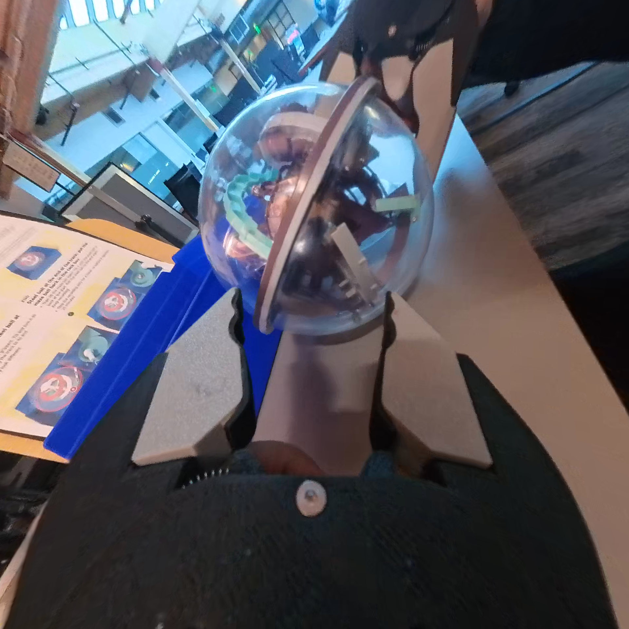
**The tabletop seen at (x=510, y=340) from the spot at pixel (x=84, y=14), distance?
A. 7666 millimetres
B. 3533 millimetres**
A

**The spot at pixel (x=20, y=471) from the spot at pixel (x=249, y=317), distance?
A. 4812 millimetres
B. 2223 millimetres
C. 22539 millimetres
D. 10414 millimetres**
B

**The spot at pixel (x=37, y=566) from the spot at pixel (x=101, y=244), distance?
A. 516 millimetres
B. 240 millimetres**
A

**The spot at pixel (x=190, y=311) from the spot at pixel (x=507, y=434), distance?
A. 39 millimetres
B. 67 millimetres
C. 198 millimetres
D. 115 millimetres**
C

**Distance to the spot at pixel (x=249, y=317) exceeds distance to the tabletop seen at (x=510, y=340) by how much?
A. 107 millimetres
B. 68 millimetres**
A

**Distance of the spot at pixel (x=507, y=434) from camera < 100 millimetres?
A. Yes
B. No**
A

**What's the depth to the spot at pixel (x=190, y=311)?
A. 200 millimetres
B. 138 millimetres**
A

